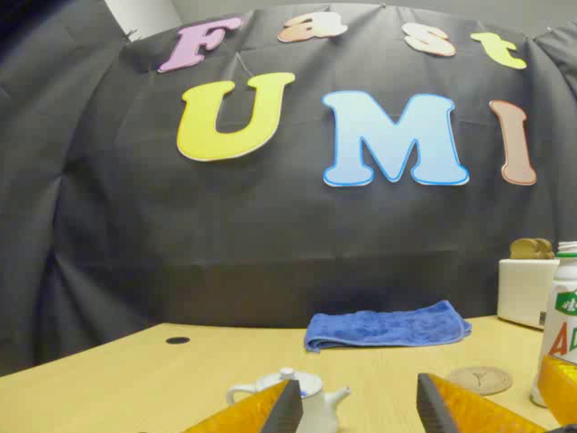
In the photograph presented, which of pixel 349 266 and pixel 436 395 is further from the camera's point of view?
pixel 349 266

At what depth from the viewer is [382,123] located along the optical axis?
0.726 metres

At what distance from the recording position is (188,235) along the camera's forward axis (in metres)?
0.757

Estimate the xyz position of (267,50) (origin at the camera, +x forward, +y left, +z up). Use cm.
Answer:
(89.1, 11.7, 69.3)

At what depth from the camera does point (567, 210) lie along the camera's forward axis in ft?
1.825

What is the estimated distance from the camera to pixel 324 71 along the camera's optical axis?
32.05 inches

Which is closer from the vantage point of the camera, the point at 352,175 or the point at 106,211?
the point at 352,175

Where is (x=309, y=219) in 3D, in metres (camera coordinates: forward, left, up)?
(0.713, -0.052, -0.009)

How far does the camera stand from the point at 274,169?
75.6 centimetres

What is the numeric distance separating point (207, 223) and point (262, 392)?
679 mm

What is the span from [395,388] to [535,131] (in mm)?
958

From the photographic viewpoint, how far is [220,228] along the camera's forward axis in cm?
74.8

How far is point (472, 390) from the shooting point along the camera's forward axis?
23.0 cm

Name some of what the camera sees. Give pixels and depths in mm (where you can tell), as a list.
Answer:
- white bottle (571, 313)
- folded blue towel (387, 327): 527 mm
- round brown coaster (480, 379): 252 mm
- small white teapot (311, 406): 184 mm

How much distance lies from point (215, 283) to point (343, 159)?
50.4 cm

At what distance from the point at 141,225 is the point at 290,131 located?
52.8cm

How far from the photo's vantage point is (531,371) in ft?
0.757

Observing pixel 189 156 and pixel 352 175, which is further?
pixel 189 156
